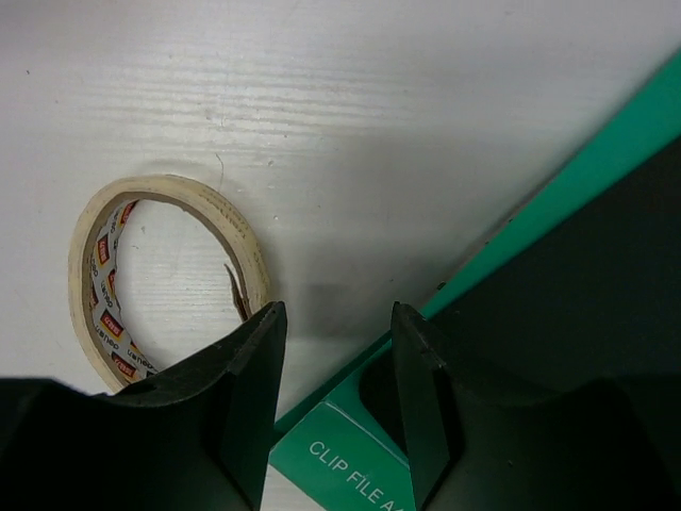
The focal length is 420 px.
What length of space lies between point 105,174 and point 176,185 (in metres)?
0.030

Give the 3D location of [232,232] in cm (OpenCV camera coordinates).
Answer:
(-4.1, -0.8, 16.5)

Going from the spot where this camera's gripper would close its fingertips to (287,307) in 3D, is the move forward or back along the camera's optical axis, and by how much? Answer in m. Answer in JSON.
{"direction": "forward", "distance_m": 0.027}

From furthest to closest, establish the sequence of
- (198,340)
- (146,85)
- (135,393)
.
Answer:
(198,340)
(146,85)
(135,393)

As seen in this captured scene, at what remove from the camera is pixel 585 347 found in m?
0.164

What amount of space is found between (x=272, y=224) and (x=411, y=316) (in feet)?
0.234

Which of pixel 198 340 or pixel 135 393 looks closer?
pixel 135 393

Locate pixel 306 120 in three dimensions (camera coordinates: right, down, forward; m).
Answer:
(-0.011, -0.051, 0.160)

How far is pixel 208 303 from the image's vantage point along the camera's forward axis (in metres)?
0.175

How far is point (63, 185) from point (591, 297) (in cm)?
21.1

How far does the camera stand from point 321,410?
16.7 centimetres

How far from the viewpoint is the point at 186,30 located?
0.499 ft

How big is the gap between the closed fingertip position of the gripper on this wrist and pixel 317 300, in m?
0.028

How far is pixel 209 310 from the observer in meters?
0.176

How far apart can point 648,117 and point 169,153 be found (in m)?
0.181

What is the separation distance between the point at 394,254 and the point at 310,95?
0.070 m

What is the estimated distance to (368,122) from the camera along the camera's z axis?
16.0 cm

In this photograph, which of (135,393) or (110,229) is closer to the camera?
(135,393)

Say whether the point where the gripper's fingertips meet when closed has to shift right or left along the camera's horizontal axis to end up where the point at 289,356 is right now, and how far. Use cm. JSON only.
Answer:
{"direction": "left", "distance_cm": 2.0}

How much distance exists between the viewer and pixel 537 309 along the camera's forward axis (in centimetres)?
16.1

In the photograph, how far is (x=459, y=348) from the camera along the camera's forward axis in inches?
3.88

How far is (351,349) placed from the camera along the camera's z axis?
0.181m

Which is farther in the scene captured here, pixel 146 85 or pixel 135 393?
pixel 146 85

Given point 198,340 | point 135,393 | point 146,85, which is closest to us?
point 135,393

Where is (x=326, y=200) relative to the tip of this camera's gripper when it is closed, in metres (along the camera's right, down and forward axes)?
(-0.004, -0.042, 0.018)

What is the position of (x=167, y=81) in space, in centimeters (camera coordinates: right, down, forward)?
(-6.3, -6.5, 15.6)

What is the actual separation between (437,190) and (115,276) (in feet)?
0.446
